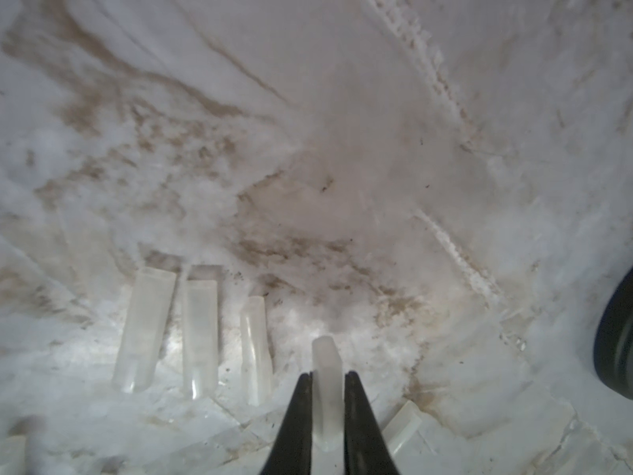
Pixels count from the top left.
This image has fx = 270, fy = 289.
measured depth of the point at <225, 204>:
95 mm.
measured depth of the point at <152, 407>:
113 mm.
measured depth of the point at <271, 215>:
99 mm.
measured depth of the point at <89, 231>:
91 mm.
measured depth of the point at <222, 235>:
98 mm.
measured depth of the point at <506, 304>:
133 mm.
